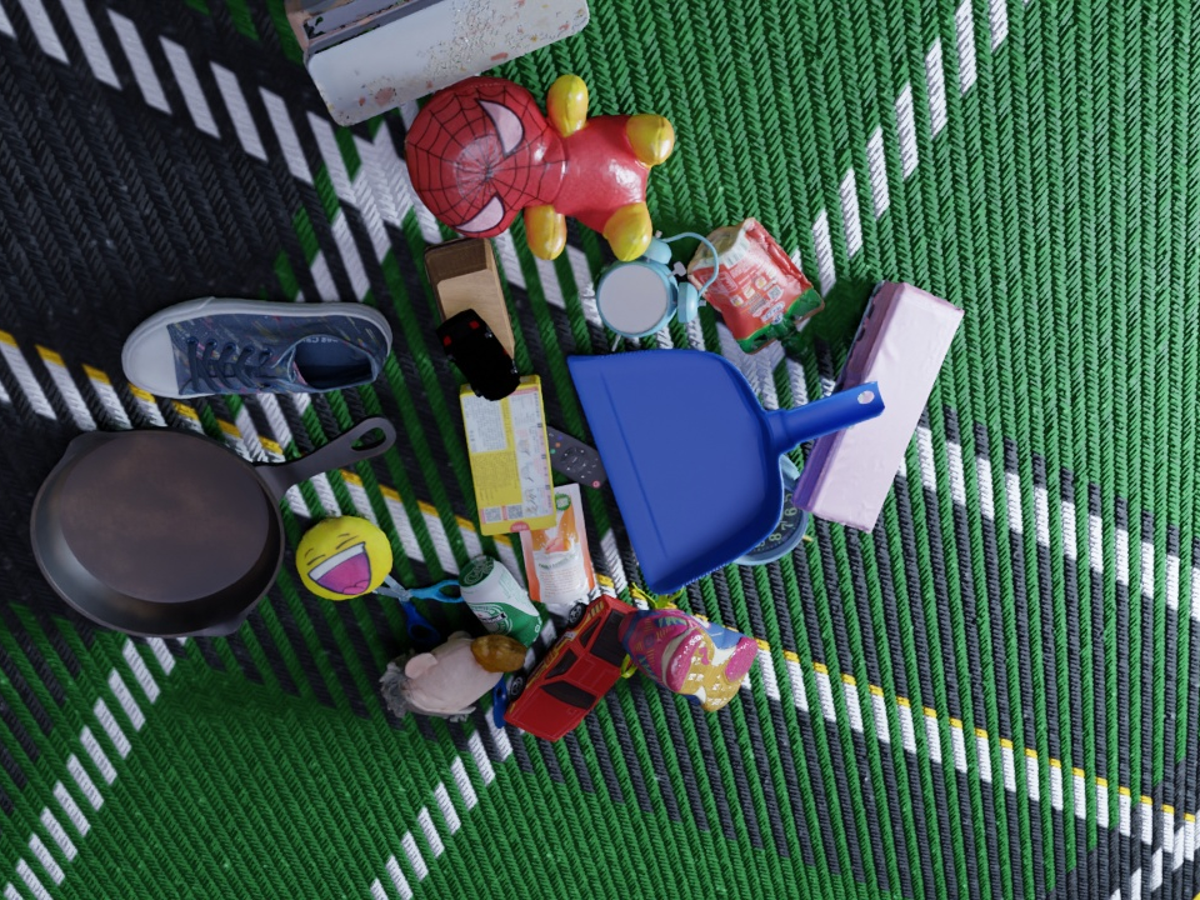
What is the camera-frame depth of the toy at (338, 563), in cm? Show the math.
Edges: (295, 557), (392, 557)
True size across the view ≈ 9.6 cm
Apparent size = 392 - 295 = 97 px
Focal length ≈ 1150 px
Distance from the camera = focal length · true size / apparent size = 1150 · 9.6 / 97 = 113.8 cm
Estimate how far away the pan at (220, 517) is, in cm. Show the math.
Edges: (59, 460), (392, 446)
True size across the view ≈ 31.3 cm
Apparent size = √((392 - 59)² + (460 - 446)²) = 333 px
Distance from the camera = focal length · true size / apparent size = 1150 · 31.3 / 333 = 108.1 cm
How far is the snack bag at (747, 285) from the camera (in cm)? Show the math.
Edges: (710, 232), (790, 334)
True size across the view ≈ 11.9 cm
Apparent size = √((790 - 710)² + (334 - 232)²) = 130 px
Distance from the camera = focal length · true size / apparent size = 1150 · 11.9 / 130 = 105.3 cm
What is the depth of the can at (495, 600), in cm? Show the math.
Edges: (467, 564), (534, 643)
True size across the view ≈ 10.5 cm
Apparent size = √((534 - 467)² + (643 - 564)²) = 104 px
Distance from the camera = focal length · true size / apparent size = 1150 · 10.5 / 104 = 116.1 cm
